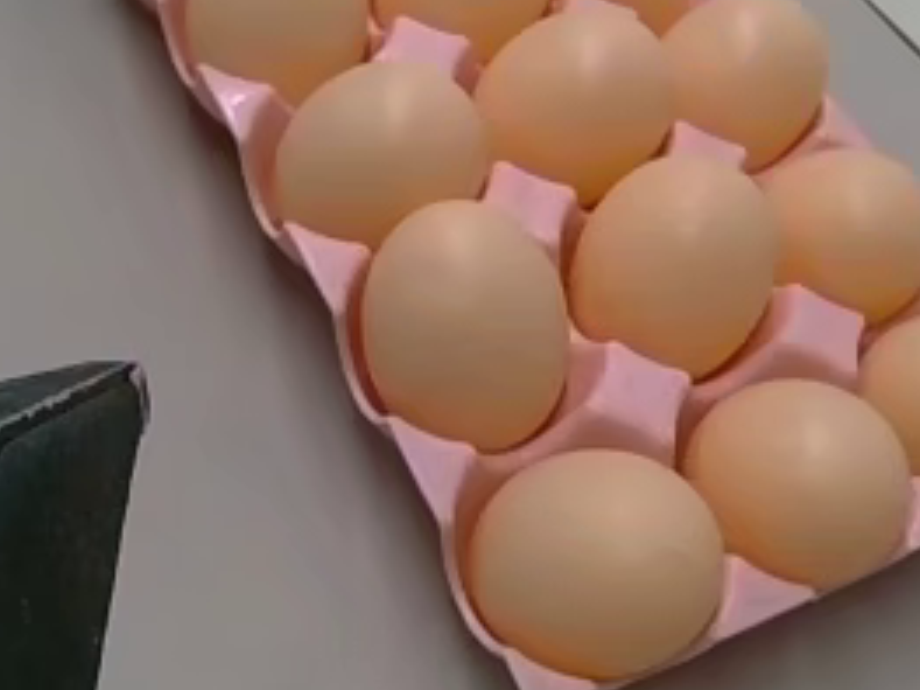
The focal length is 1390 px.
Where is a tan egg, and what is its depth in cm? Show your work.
Position in the image: (676, 253)
Edge pixels: (641, 351), (716, 162)
Span in the image = sqrt((716 - 641)**2 + (351 - 162)**2) = 203 px
Actual span ~ 4.1 cm
Depth = focal length * actual span / span in the image = 1390 * 4.1 / 203 = 28.1 cm
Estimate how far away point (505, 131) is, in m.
0.288
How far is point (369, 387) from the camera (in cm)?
25.7
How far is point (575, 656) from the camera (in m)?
0.226
